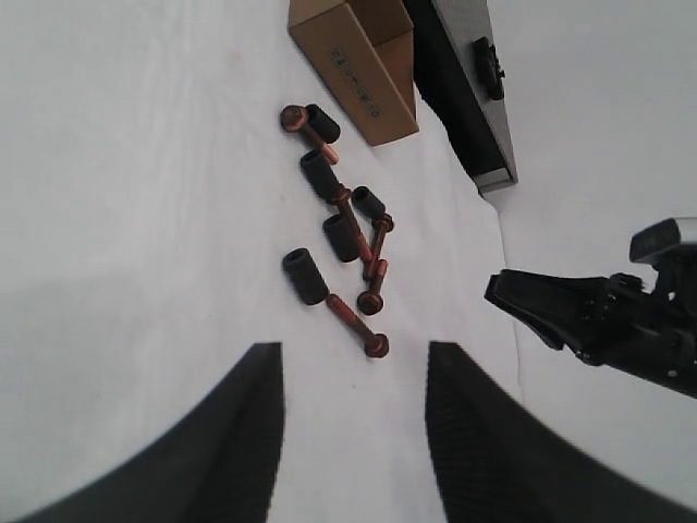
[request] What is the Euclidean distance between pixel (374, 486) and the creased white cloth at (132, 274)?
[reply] ~9.0 inches
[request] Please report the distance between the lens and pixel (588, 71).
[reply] ~41.8 inches
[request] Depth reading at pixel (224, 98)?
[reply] ~12.5 inches
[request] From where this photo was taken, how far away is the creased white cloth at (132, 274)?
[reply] ~8.9 inches
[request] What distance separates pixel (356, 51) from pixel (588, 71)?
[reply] ~31.8 inches
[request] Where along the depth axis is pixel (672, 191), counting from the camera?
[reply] ~34.9 inches
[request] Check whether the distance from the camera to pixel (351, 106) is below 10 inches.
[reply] No
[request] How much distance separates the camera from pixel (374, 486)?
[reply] ~14.2 inches
